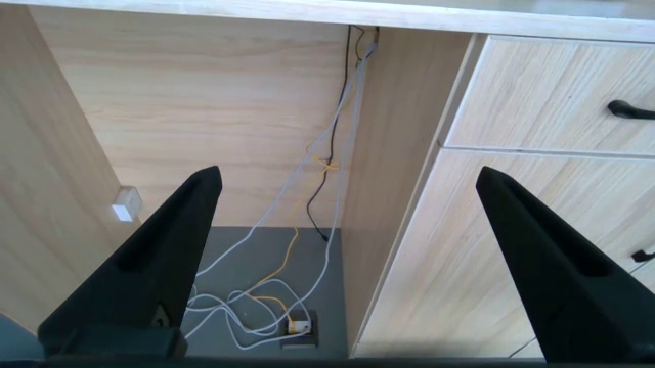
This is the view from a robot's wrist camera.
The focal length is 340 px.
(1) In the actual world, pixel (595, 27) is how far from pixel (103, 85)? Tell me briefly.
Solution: As the crow flies, pixel (595, 27) to pixel (103, 85) is 98.6 cm.
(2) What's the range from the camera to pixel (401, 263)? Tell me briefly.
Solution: Seen from the camera, pixel (401, 263) lies at a depth of 58.3 cm.
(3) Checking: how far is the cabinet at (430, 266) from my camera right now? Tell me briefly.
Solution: The z-distance from the camera to the cabinet at (430, 266) is 59.2 cm.
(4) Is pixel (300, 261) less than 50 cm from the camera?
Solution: No
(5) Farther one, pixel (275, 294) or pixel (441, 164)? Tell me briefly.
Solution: Between pixel (441, 164) and pixel (275, 294), the one that lies farther from the camera is pixel (275, 294).
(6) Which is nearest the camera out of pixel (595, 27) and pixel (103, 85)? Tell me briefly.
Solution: Comparing how far pixel (595, 27) and pixel (103, 85) are from the camera, the nearer is pixel (595, 27).
